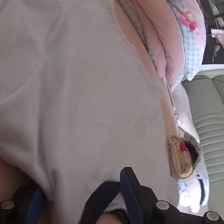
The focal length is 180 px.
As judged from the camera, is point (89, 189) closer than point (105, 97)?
Yes

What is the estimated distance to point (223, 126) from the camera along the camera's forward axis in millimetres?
1127

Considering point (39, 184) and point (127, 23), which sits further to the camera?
point (127, 23)

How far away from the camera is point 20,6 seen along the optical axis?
0.125 m

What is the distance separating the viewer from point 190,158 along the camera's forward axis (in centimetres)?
45.2

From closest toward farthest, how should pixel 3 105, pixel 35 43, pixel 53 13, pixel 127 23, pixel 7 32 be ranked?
pixel 3 105, pixel 7 32, pixel 35 43, pixel 53 13, pixel 127 23

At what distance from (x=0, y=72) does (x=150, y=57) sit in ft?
2.451

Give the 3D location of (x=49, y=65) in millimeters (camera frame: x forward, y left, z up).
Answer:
(145, 53, 41)

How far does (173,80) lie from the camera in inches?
32.34

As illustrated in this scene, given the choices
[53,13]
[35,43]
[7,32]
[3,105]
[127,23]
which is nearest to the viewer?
[3,105]

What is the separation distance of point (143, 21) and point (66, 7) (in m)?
0.559

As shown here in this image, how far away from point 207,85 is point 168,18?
3.315 ft

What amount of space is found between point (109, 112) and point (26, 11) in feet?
0.467

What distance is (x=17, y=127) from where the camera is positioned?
92mm

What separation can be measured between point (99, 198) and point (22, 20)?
0.168 m

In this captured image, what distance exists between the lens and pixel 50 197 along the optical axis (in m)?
0.098

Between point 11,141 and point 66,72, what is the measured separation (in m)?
0.089

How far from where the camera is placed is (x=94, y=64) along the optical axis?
0.692 ft

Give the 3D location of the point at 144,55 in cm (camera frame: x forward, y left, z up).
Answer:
(64.2, -12.7, 21.2)

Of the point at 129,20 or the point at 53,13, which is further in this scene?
the point at 129,20

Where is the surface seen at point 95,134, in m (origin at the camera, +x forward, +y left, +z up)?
(0.172, 0.016, -0.022)

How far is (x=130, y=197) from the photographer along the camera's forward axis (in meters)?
0.091

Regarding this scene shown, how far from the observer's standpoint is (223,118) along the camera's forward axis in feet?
3.845
